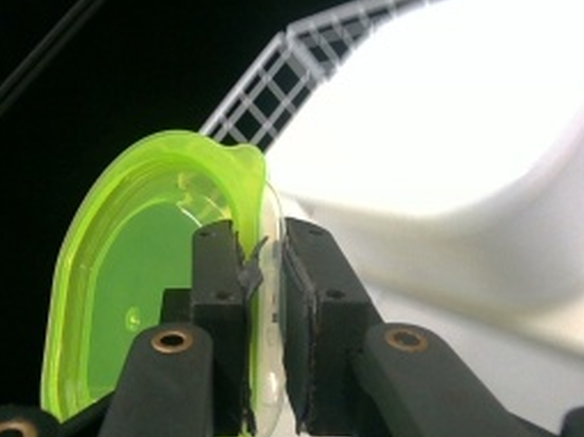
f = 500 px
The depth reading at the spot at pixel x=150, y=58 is 1173 mm.
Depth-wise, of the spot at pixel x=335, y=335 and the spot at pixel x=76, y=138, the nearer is the spot at pixel x=335, y=335.
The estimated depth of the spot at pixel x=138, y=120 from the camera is 1175 mm.
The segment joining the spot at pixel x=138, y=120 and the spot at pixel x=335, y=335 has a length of 1189 mm.
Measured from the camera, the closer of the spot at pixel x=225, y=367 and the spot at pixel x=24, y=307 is the spot at pixel x=225, y=367.
